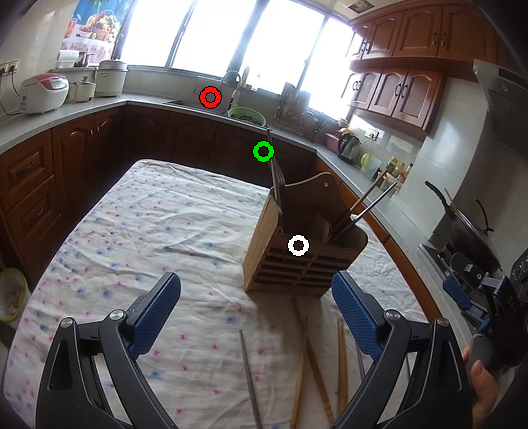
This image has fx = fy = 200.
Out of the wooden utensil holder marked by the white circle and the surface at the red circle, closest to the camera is the wooden utensil holder marked by the white circle.
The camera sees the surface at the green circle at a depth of 135.2 centimetres.
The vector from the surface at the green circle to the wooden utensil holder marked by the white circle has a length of 121.1 centimetres.
